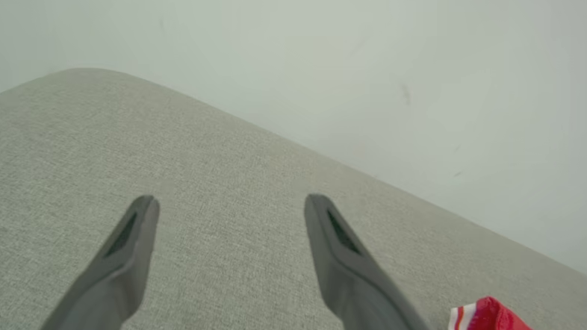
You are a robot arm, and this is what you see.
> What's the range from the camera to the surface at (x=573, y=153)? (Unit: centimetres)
68.5 cm
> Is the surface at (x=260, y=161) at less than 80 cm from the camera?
yes
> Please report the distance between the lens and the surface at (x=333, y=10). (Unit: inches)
22.9 in
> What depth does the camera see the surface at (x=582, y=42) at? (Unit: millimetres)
601 mm
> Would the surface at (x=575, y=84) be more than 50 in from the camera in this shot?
no
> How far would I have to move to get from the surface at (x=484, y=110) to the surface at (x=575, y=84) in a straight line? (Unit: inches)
5.1 in
